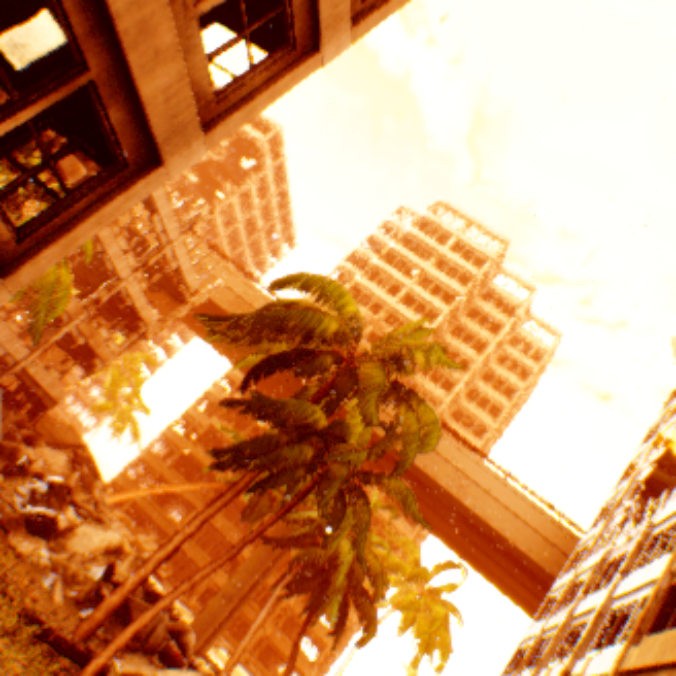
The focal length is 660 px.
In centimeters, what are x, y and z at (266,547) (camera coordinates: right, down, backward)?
(-450, 1334, -4559)

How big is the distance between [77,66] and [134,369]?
55040mm

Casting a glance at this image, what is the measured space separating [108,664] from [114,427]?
43.2 meters

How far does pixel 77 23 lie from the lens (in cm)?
636

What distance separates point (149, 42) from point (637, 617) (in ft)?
61.0

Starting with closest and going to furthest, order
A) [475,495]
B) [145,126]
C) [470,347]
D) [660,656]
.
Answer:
[145,126] < [660,656] < [475,495] < [470,347]

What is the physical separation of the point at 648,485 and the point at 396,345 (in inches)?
909

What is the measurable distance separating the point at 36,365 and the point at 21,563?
14.7 metres

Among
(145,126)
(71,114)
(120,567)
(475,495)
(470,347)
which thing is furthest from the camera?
(470,347)

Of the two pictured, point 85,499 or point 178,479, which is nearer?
point 85,499

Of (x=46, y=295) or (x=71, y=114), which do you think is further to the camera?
(x=46, y=295)

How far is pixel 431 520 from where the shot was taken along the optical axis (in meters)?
51.9

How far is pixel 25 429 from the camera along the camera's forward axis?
113 feet

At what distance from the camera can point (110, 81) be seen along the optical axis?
7.10 metres

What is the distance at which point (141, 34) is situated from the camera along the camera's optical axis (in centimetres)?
683

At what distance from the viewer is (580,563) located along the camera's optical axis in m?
33.1

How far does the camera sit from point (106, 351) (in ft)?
122

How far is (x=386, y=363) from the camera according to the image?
19.5 metres

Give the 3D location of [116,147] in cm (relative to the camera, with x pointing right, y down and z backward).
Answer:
(-265, -232, -784)

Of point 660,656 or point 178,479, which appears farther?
point 178,479

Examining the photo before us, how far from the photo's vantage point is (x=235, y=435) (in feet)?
129

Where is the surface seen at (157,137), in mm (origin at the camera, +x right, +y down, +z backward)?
(-2202, -2501, -7983)

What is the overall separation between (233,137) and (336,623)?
58937 millimetres
